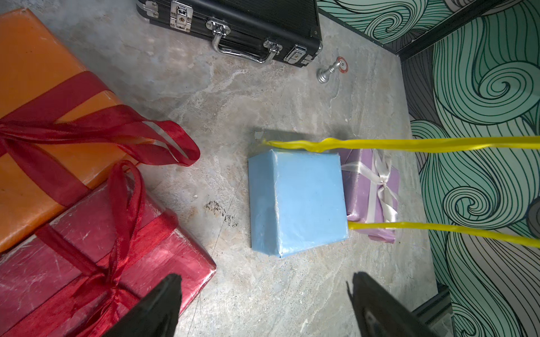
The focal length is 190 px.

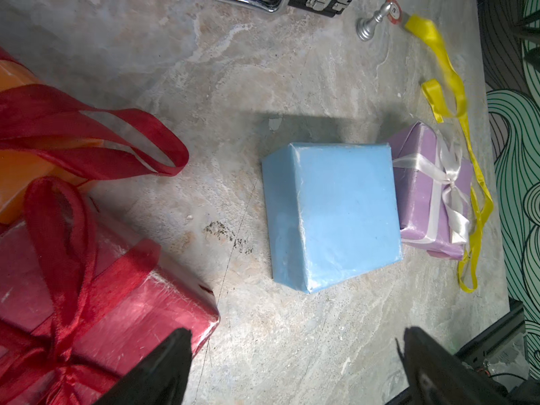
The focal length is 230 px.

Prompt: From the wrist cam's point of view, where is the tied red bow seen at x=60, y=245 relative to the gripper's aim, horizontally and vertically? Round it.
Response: Left 5 in; up 0 in.

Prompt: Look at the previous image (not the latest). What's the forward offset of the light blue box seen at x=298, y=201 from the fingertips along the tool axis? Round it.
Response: 6 in.

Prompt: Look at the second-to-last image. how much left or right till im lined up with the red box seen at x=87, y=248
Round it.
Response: Left 6 in.

